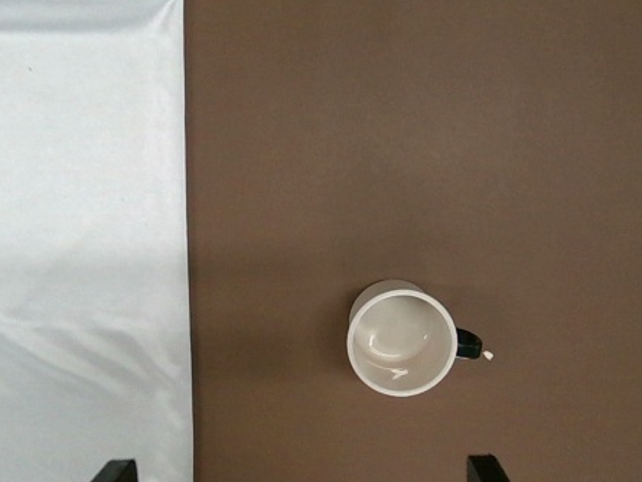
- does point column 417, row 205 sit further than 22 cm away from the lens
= Yes
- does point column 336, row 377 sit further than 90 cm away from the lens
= No
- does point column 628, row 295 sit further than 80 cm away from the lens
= No
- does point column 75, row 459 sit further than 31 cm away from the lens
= Yes
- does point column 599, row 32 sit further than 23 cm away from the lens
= Yes
